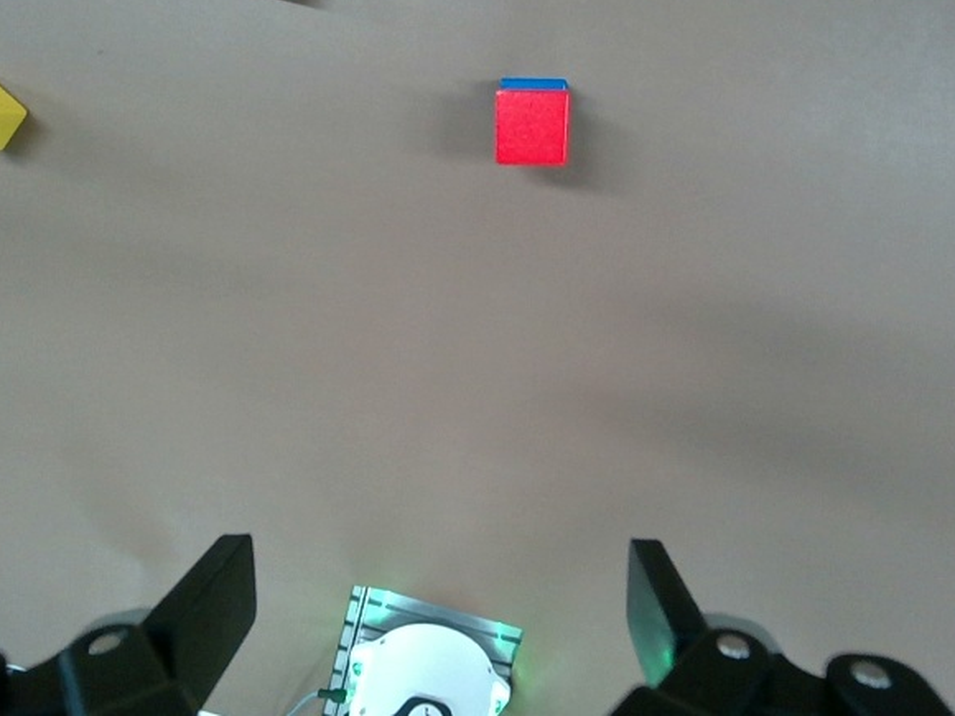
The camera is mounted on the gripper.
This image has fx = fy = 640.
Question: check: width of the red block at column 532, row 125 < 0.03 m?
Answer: Nope.

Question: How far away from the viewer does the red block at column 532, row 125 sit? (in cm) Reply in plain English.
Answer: The red block at column 532, row 125 lies at roughly 44.4 cm from the camera.

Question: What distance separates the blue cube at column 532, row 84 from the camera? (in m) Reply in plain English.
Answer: The range from the camera to the blue cube at column 532, row 84 is 0.473 m.

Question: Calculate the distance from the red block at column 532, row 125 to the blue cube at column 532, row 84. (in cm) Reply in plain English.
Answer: Measured in 3D, the distance from the red block at column 532, row 125 to the blue cube at column 532, row 84 is 4.9 cm.

